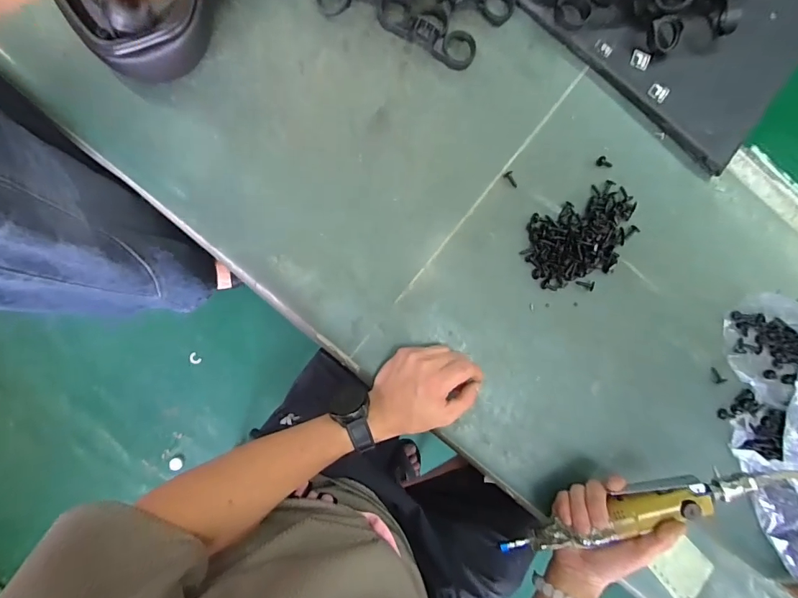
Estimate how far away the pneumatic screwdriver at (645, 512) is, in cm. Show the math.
Edge pixels: (499, 549), (753, 476)
Actual size across the view ≈ 27.9 cm
Size in pixels = √((753 − 499)² + (549 − 476)²) = 264 px
Focal length ≈ 430 px
Depth = focal length × actual size ÷ size in pixels = 430 × 27.9 ÷ 264 = 45.4 cm
